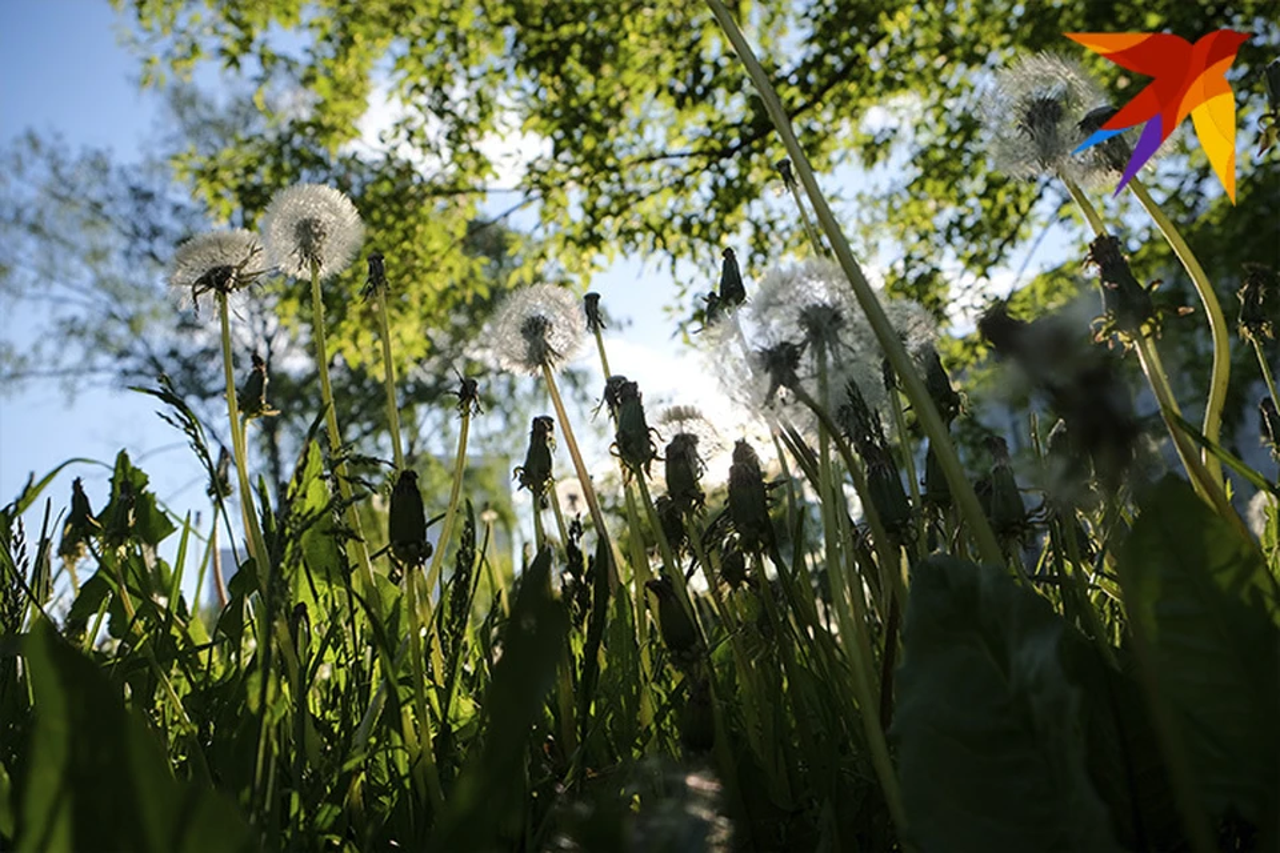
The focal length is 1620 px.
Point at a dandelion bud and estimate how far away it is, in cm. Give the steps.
Pixel: (750, 500)
Edges: (740, 440), (756, 552)
Size in pixels = sqrt((756 - 740)^2 + (552 - 440)^2) = 113 px
True size ≈ 3.1 cm
Depth = focal length * true size / size in pixels = 1620 * 3.1 / 113 = 44.4 cm
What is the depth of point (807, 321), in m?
0.447
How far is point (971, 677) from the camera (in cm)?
34.8
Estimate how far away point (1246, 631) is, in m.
0.344
